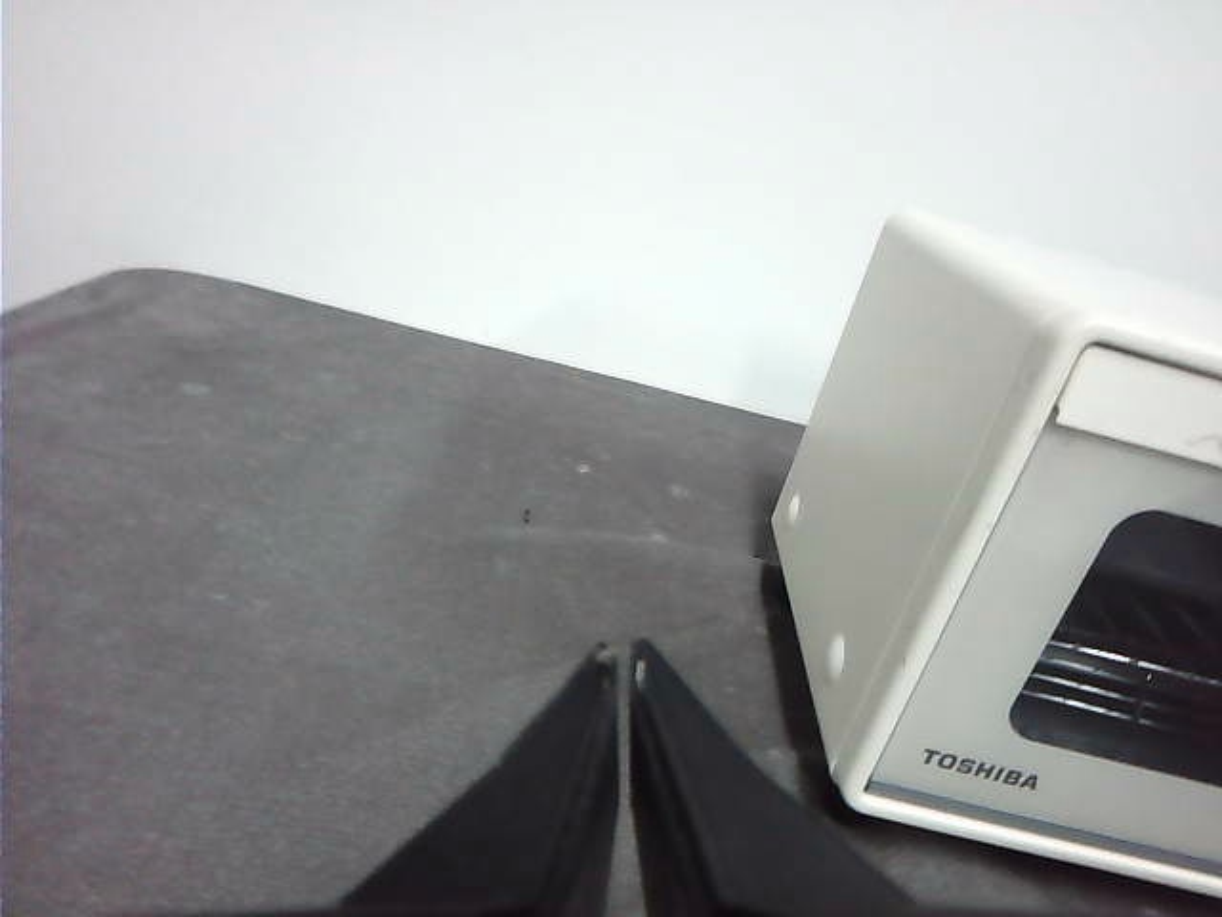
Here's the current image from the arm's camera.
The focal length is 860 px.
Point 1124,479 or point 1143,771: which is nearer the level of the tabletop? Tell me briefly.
Point 1143,771 is lower.
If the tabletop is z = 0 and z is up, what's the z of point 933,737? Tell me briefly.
It's 60 millimeters up.
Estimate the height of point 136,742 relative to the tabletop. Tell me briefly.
It's 0 millimeters up.
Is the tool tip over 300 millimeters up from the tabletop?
No.
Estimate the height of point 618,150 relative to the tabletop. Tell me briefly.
It's 181 millimeters up.
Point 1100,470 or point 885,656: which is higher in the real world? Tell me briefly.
Point 1100,470 is higher.
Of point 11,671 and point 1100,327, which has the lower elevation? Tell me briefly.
It's point 11,671.
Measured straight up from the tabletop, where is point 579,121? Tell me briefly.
It's 193 millimeters up.
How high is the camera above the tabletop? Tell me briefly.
It's 229 millimeters up.
